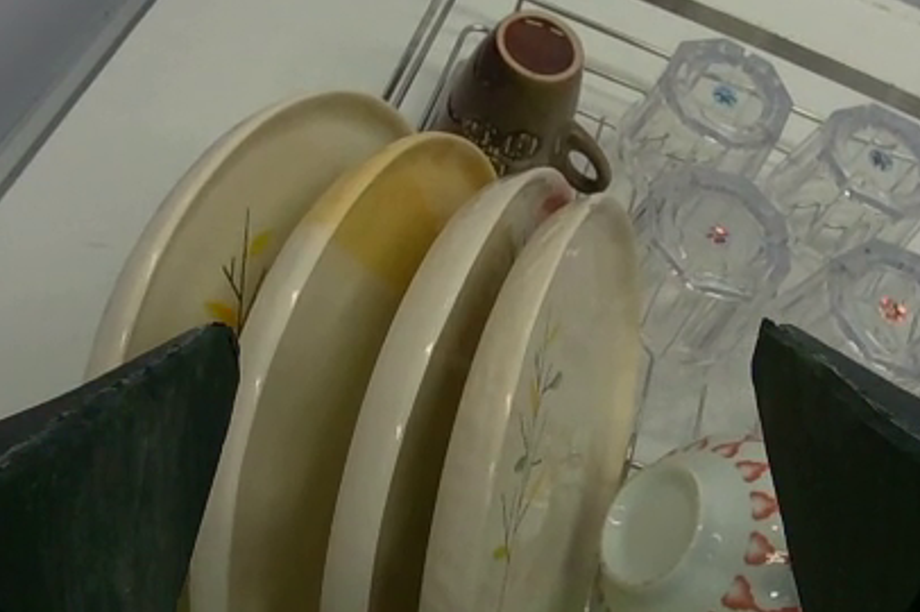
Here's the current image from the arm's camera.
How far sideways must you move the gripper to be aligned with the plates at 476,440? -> left: 0.5cm
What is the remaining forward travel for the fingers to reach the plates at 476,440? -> 2.3cm
